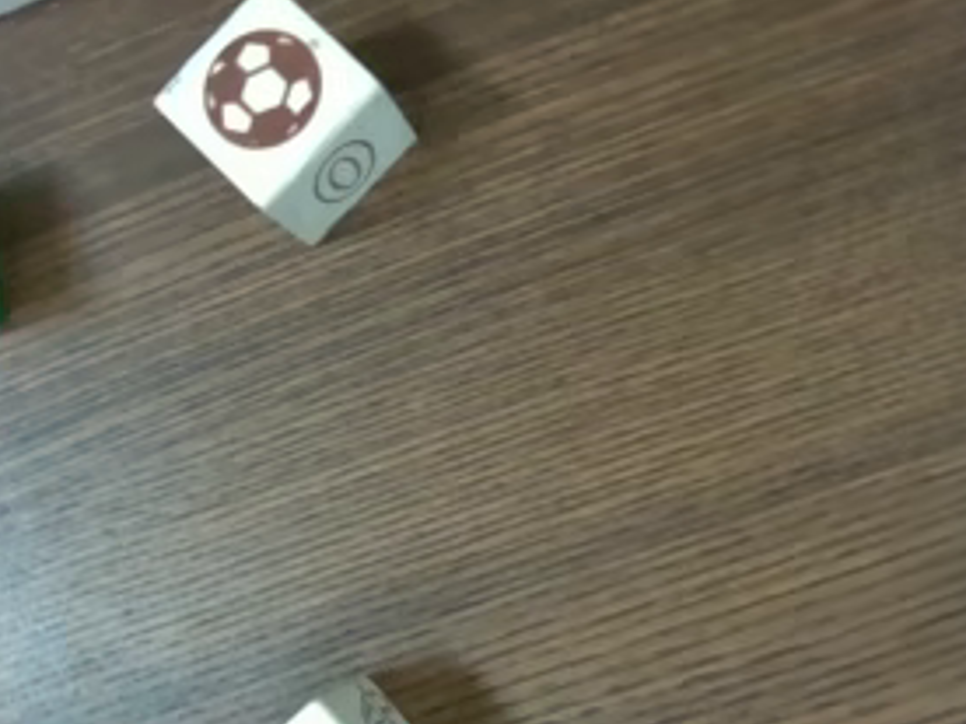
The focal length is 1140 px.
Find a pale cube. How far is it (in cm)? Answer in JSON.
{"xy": [278, 106], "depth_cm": 19.7}
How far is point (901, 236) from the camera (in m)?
0.212
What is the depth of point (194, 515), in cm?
22.5
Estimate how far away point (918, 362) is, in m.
0.210
